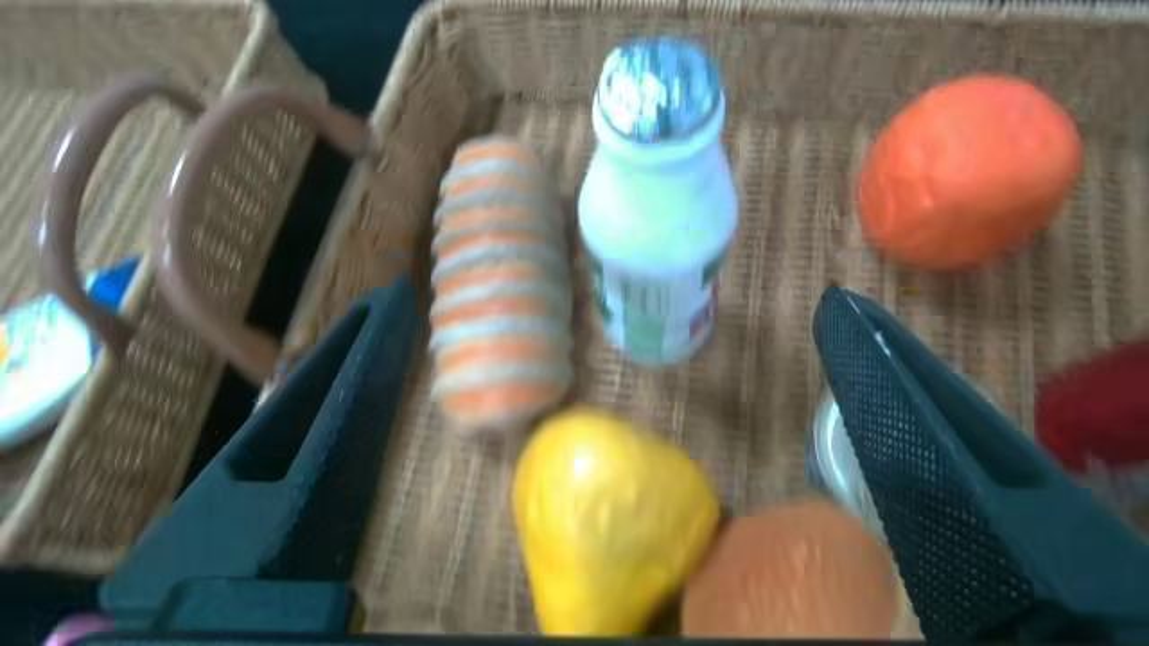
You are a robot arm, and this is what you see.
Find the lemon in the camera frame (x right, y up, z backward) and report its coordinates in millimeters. (15, -54, -183)
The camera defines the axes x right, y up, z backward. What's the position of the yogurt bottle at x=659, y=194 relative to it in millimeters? (24, 36, -157)
